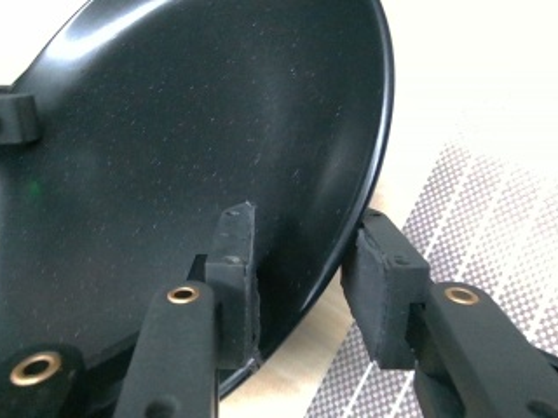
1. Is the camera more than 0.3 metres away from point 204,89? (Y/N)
N.
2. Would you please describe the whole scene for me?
A black gripper is closed around the edge of a glossy, dark dish with a curved rim and small light specks on its surface. Beneath it is a pale surface, and on the right lies a grey and white checked material with light stripes. The upper right of the view is very bright and washed out.
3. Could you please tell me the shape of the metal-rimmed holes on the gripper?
Round, like small rings
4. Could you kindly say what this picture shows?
It shows a close-up of a gripper holding a shiny dark dish by its rim above a light surface and a patterned material.
